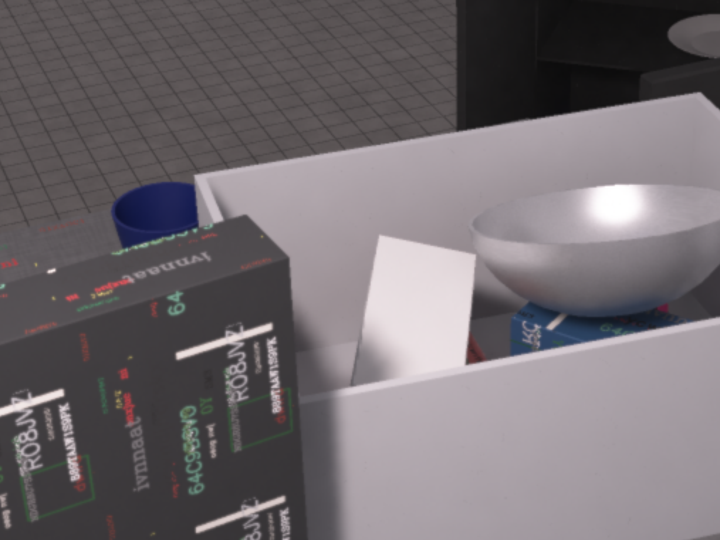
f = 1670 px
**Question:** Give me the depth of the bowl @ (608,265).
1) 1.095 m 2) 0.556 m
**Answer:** 1

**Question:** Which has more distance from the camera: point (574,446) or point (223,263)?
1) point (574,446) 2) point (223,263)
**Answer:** 1

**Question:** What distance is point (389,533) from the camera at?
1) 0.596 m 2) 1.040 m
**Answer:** 2

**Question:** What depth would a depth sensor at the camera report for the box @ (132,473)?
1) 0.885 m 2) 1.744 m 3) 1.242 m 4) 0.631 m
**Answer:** 1

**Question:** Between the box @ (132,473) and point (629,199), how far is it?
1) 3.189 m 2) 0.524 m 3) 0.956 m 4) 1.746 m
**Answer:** 2

